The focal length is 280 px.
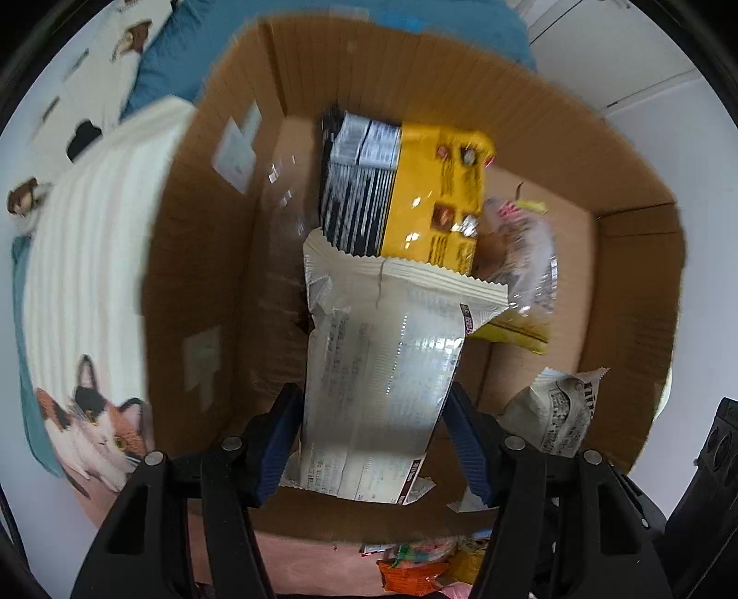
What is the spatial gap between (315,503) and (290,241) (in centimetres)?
16.1

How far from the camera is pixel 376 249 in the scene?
0.494ft

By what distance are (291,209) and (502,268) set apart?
0.142m

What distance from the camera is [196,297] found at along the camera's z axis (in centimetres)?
12.3

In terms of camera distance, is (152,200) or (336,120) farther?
(336,120)

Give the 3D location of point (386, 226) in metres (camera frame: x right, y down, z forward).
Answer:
(0.006, -0.047, 0.150)

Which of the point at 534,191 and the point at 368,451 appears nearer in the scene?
the point at 368,451

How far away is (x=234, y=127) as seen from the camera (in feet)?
0.361

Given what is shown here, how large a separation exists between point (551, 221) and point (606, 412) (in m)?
0.185

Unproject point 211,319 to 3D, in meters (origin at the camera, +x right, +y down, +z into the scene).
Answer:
(-0.093, 0.004, 0.141)

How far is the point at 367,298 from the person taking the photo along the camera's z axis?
88 mm

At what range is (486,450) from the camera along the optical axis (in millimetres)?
70

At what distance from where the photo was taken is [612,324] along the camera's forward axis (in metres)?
0.202

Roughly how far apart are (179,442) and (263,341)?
92mm

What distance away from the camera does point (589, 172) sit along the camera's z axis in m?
0.152

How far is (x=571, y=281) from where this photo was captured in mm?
214

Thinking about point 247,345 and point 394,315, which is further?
point 247,345
